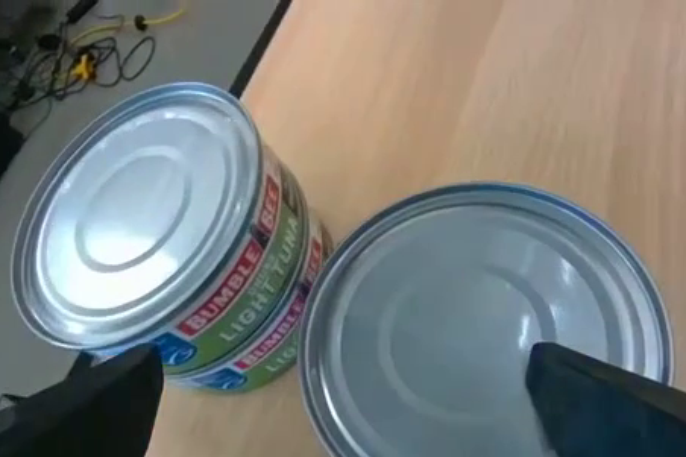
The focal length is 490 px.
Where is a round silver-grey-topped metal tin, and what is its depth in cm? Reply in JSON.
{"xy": [484, 271], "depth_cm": 11.3}
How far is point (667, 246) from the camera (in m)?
0.139
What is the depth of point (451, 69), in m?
0.194
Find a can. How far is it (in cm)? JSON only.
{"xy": [160, 242], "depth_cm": 12.1}
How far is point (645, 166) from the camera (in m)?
0.151
